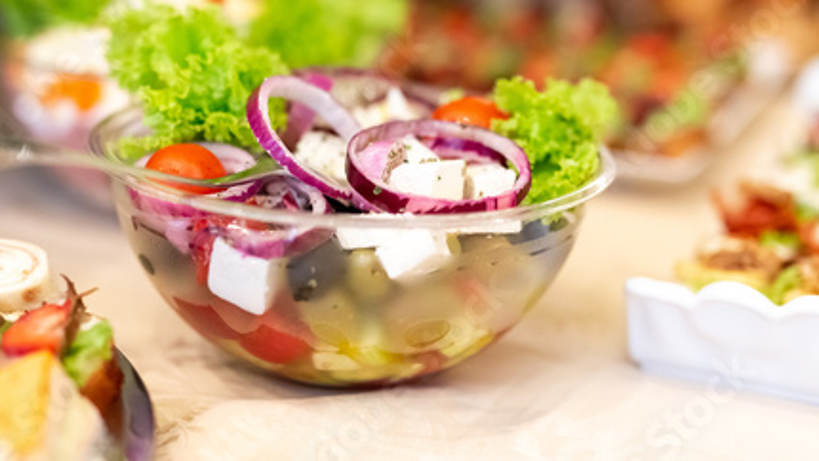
the glass salad bowl seen at (343, 273) camera distance: 62 centimeters
the sliced red onion seen at (433, 202) measured length: 7 centimeters
distance camera to the sliced red onion seen at (433, 202): 62 centimeters
